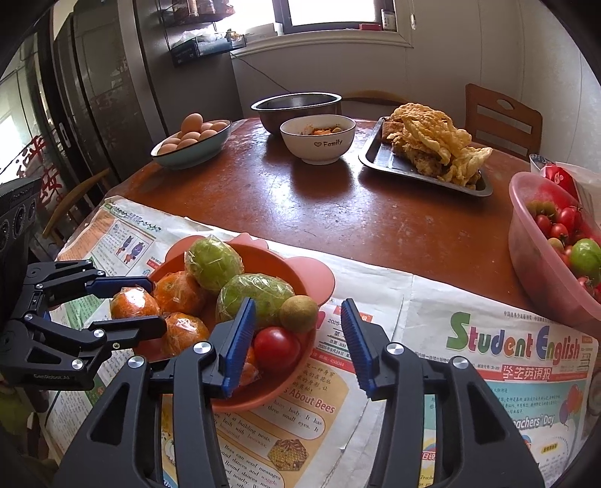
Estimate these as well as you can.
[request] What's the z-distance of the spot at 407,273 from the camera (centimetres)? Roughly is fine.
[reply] 18
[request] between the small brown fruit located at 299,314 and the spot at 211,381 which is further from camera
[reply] small brown fruit located at 299,314
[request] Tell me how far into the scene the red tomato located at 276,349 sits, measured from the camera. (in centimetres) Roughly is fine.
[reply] 12
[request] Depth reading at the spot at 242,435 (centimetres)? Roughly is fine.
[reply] 11
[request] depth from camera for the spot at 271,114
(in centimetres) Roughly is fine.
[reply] 37
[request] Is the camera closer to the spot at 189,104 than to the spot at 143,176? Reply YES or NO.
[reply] NO
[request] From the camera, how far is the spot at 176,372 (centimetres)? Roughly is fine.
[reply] 6
